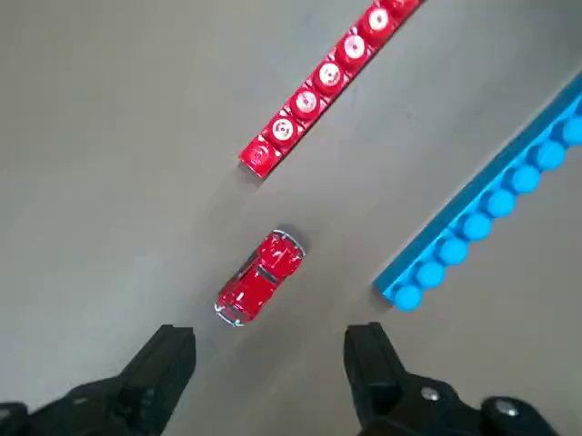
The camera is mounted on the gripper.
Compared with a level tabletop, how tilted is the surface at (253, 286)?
2 degrees.
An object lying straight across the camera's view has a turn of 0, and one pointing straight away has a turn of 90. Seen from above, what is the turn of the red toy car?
49 degrees.
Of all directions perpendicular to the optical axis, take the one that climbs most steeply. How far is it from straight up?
81 degrees.
